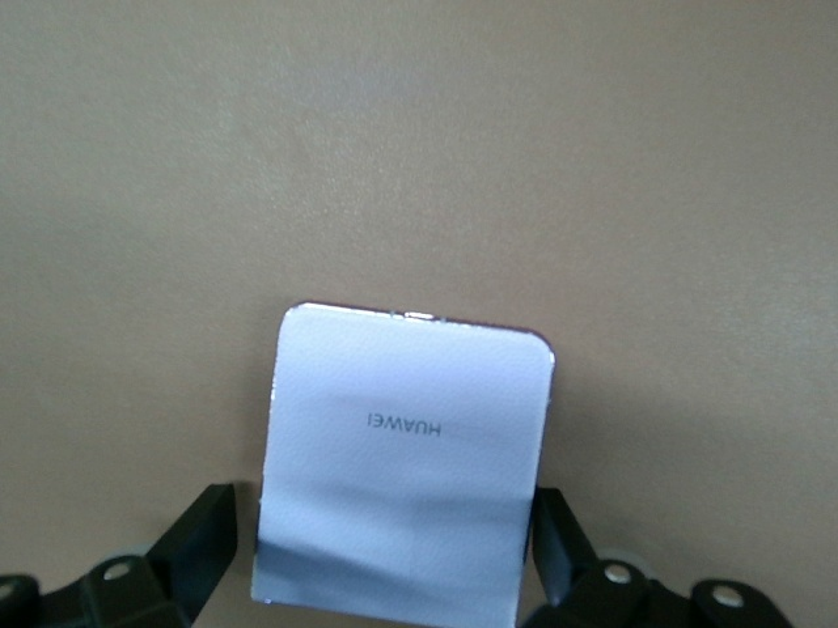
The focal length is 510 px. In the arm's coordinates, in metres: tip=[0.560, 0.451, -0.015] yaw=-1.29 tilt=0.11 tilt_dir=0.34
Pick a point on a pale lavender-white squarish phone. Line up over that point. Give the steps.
Pale lavender-white squarish phone: at (401, 458)
Where the gripper would land: (388, 500)
Error right in the image: about 0.006 m
Error up in the image: about 0.022 m
Image right, in the arm's axes = (cos(yaw), sin(yaw)) = (cos(-1.29), sin(-1.29)) = (0.277, -0.961)
Image up, in the arm's axes = (-sin(yaw), cos(yaw)) = (0.961, 0.277)
Move = error right * image right + error up * image up = 0.006 * (0.277, -0.961) + 0.022 * (0.961, 0.277) = (0.023, 0.000) m
Target = tip + move = (0.560, 0.451) + (0.023, 0.000) = (0.583, 0.451) m
Distance to move = sqrt(0.023^2 + 0.000^2) = 0.023 m
Lined up to begin with (within 0.02 m)? 0.023 >= 0.02, so no
